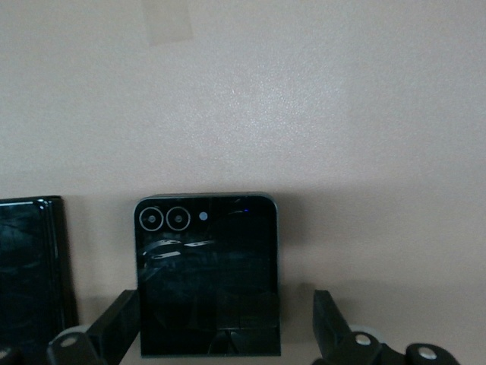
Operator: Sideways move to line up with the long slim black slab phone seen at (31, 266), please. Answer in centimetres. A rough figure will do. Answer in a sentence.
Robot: The arm's lateral step to align the jaws with the long slim black slab phone seen at (31, 266) is 10 centimetres left.
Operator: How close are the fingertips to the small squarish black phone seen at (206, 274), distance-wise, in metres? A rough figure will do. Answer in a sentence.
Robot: The distance separating the small squarish black phone seen at (206, 274) from the fingertips is 0.03 metres.
